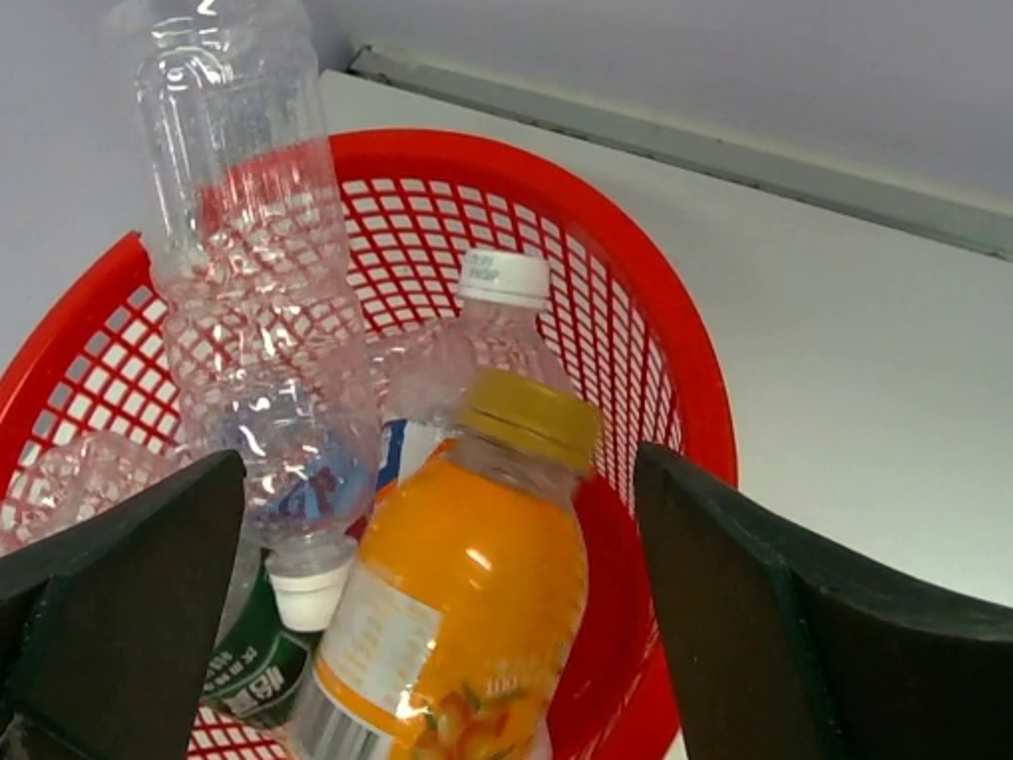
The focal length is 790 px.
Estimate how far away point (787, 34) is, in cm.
42.7
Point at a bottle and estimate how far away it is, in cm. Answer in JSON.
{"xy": [410, 735], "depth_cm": 18.9}
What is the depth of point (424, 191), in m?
0.28
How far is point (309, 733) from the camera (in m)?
0.20
